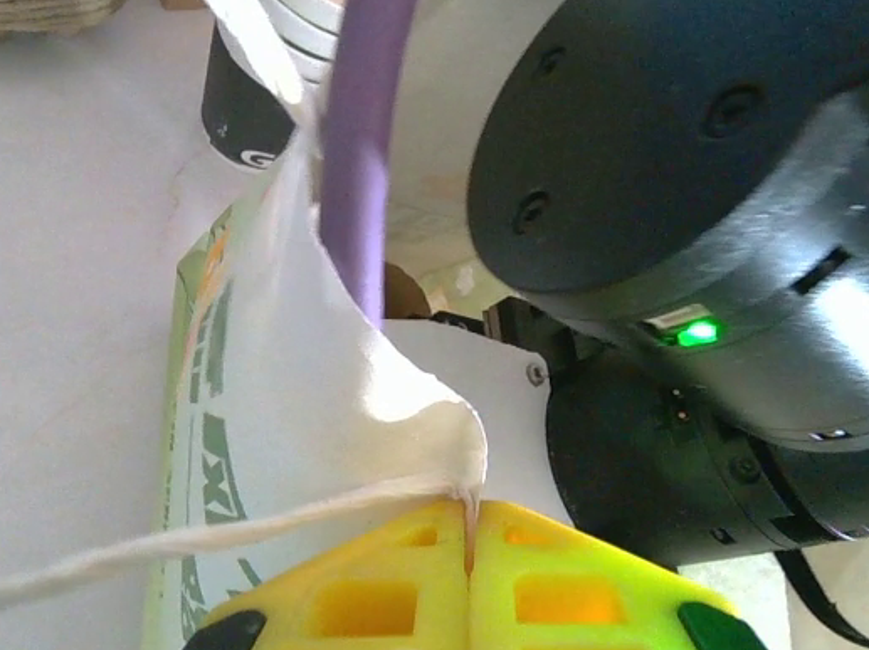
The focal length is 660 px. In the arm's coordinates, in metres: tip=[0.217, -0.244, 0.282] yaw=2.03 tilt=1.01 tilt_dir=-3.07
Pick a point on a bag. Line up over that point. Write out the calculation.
Bag: at (342, 393)
Where the gripper would land: (167, 590)
Offset right in the picture ≈ -0.021 m (as if seen from straight overhead; perspective puts the point's pixel right of the landing spot)
Offset up in the picture ≈ 0.018 m
Picture right, in the arm's axes = (cos(yaw), sin(yaw)) = (cos(2.03), sin(2.03)) = (-0.443, 0.896)
Picture up, in the arm's axes = (-sin(yaw), cos(yaw)) = (-0.896, -0.443)
Move = offset right × picture right + offset up × picture up = -0.021 × (-0.443, 0.896) + 0.018 × (-0.896, -0.443) = (-0.007, -0.027) m
New position = tip + move = (0.217, -0.244) + (-0.007, -0.027) = (0.210, -0.271) m
Length of the move = √((-0.007)² + (-0.027)²) = 0.028 m
Lined up already (within 0.02 m)? 0.028 ≥ 0.02, so no
